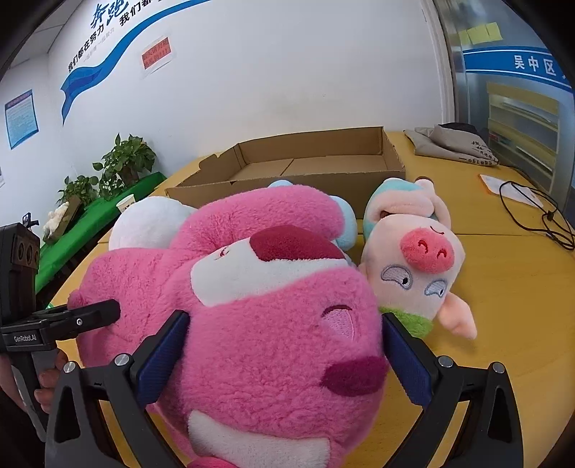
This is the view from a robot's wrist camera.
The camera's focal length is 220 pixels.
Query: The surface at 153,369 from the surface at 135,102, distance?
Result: 156.2 cm.
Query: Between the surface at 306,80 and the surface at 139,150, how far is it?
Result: 101.8 cm.
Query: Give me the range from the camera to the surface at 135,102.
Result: 94.7 cm.
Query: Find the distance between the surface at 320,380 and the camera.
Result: 7.9 cm.
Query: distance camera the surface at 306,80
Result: 77.8 cm.
